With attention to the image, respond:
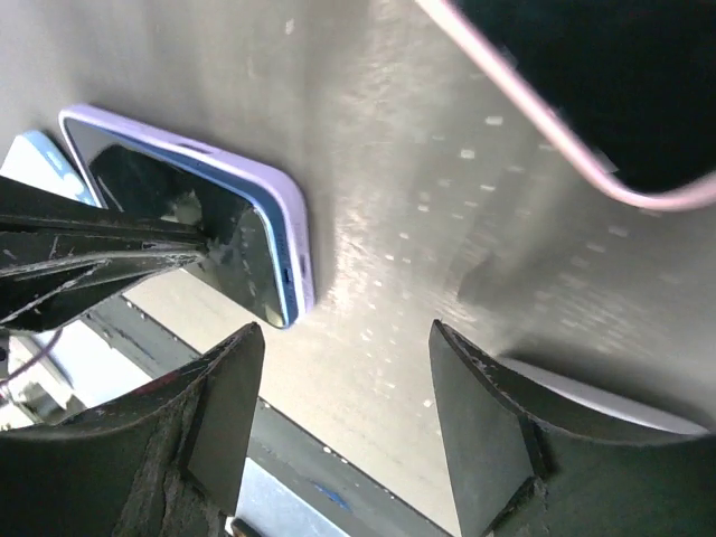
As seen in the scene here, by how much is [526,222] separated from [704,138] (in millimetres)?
46

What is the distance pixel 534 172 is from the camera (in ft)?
0.37

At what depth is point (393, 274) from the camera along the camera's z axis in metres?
0.16

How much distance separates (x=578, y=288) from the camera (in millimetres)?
123

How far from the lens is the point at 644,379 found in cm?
12.8

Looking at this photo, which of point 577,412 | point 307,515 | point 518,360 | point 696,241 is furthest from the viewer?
point 307,515

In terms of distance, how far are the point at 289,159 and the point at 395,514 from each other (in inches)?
9.76

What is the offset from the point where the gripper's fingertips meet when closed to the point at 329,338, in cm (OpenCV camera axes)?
(-1.0, 1.2, 6.6)

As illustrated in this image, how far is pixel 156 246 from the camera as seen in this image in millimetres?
171

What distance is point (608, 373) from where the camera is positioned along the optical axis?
13.4cm

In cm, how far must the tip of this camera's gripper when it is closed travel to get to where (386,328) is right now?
3.9

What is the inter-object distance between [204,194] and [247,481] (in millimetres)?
377

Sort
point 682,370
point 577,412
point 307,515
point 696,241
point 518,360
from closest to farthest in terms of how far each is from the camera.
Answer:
point 577,412, point 696,241, point 682,370, point 518,360, point 307,515

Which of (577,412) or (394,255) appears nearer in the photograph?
(577,412)

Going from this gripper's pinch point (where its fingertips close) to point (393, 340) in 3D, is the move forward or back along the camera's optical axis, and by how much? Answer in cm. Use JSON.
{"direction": "forward", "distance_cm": 3.8}

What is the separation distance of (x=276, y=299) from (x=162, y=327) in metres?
0.20

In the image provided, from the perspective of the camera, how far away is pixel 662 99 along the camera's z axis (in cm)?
8.1

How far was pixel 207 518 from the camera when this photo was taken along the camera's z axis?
9.2 centimetres

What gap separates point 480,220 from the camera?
0.13 m

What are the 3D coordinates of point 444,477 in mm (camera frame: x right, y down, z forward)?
(46, 108, 229)

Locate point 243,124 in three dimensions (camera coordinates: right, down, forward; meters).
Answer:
(-0.043, -0.055, 0.163)

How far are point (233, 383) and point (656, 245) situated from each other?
110 millimetres

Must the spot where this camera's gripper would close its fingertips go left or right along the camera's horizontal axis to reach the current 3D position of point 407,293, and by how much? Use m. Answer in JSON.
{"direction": "right", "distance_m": 0.022}

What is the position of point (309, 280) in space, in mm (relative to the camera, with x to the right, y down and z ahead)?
(-21, 3, 189)

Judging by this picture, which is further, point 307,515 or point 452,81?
point 307,515

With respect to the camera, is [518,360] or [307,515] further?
[307,515]

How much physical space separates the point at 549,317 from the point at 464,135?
0.06 m
